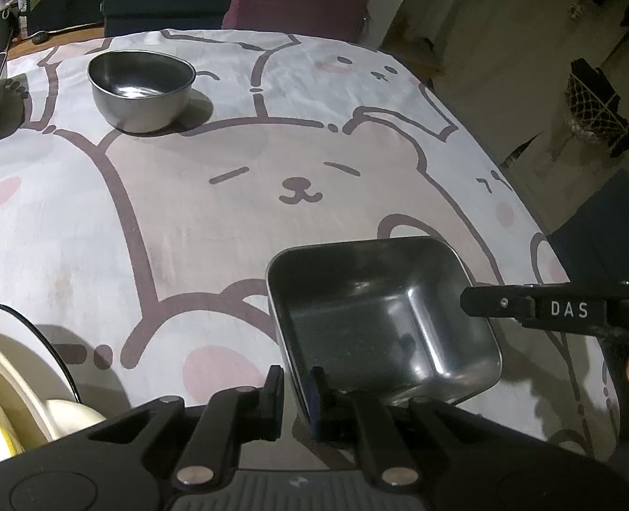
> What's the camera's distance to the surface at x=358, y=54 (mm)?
~492 millimeters
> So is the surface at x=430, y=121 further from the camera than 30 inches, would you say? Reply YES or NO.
NO
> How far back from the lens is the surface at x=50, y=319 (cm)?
~15.7 centimeters
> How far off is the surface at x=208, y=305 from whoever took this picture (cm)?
~19.6 centimeters
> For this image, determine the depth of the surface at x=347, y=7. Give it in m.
~1.583 meters
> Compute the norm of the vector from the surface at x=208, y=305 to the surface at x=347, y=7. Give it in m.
~2.014 meters
